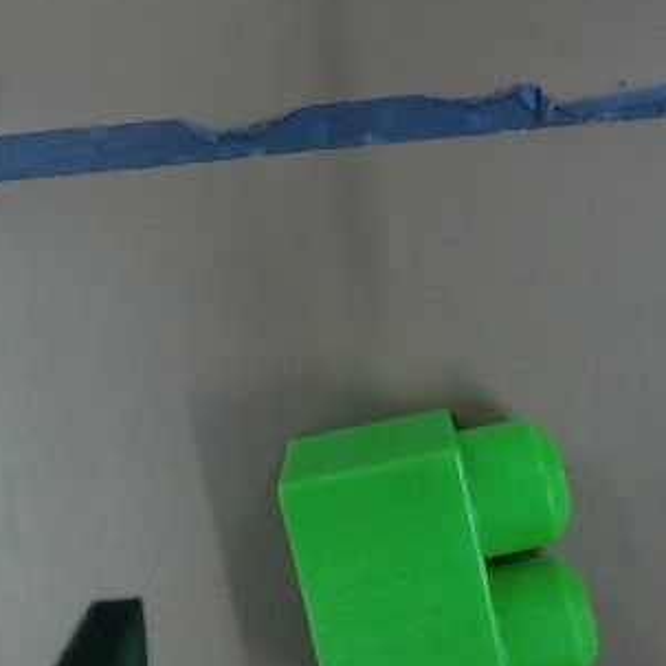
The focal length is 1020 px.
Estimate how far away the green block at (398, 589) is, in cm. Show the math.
True size ≈ 5.5 cm
Edges: (305, 609), (546, 558)
Size in pixels = √((546 - 305)² + (609 - 558)²) = 246 px
Distance = focal length × true size / size in pixels = 1020 × 5.5 / 246 = 22.8 cm
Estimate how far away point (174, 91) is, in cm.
22.6
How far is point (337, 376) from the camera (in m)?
0.235
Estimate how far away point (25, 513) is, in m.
0.239
